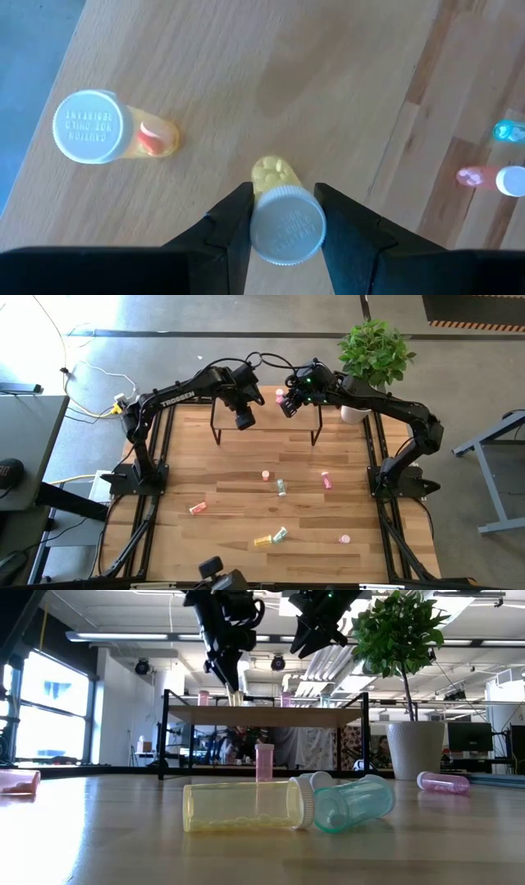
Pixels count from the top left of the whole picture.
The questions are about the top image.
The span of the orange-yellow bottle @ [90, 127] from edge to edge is two centimetres.
